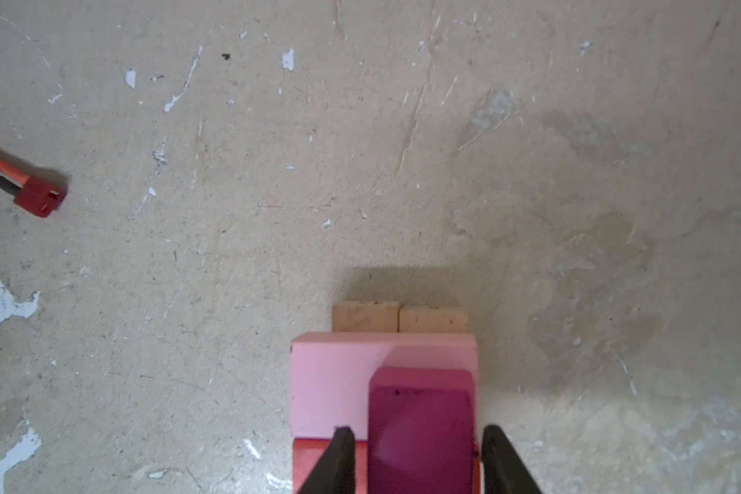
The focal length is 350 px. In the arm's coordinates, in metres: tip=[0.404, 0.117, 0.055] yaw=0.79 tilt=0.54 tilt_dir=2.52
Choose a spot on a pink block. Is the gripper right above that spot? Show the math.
Pink block: pixel (422, 401)
Where the gripper would land: (411, 448)
Error right in the image ≈ 0.003 m
Error up in the image ≈ 0.013 m
Image right, in the arm's axes = (cos(yaw), sin(yaw)) = (cos(0.79), sin(0.79)) = (0.704, 0.710)
Image up, in the arm's axes = (-sin(yaw), cos(yaw)) = (-0.710, 0.704)
Move = error right * image right + error up * image up = 0.003 * (0.704, 0.710) + 0.013 * (-0.710, 0.704) = (-0.007, 0.011) m
Goal = tip + move = (0.404, 0.117) + (-0.007, 0.011) = (0.397, 0.128) m
Distance to move = sqrt((-0.007)^2 + 0.011^2) = 0.013 m
Lined up (within 0.02 m)? 0.013 < 0.02, so yes
